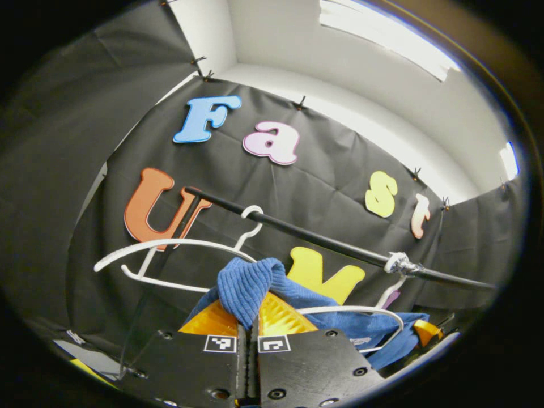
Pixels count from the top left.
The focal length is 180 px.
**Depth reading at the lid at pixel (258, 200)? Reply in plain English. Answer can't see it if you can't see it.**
can't see it

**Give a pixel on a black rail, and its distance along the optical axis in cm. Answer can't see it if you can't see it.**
(318, 238), 22.6cm

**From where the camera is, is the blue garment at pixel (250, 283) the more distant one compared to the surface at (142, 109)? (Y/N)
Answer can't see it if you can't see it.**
N

